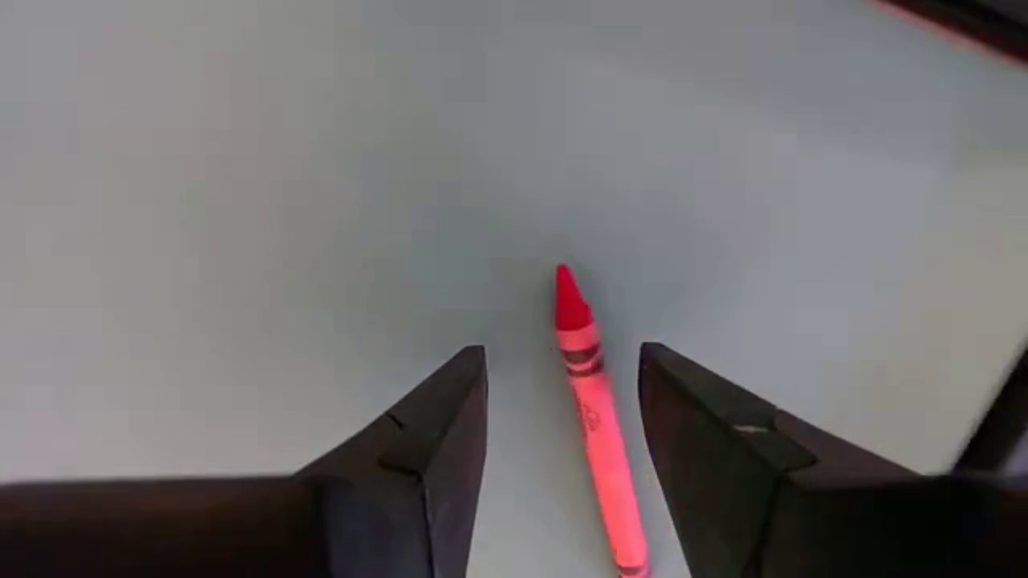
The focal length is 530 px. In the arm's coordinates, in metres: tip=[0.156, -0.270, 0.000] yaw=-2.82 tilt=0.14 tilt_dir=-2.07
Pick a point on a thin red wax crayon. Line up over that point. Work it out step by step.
Thin red wax crayon: pixel (590, 415)
Where the gripper would land: (561, 371)
Offset right in the picture ≈ 0.007 m
Offset up in the picture ≈ -0.011 m
Picture right, in the arm's axes = (cos(yaw), sin(yaw)) = (cos(-2.82), sin(-2.82)) = (-0.949, -0.316)
Picture up, in the arm's axes = (-sin(yaw), cos(yaw)) = (0.316, -0.949)
Move = offset right × picture right + offset up × picture up = 0.007 × (-0.949, -0.316) + (-0.011) × (0.316, -0.949) = (-0.010, 0.008) m
Target = tip + move = (0.156, -0.270) + (-0.010, 0.008) = (0.146, -0.262) m
Distance to move = √((-0.010)² + 0.008²) = 0.013 m
Already lined up (within 0.02 m)? 0.013 < 0.02, so yes
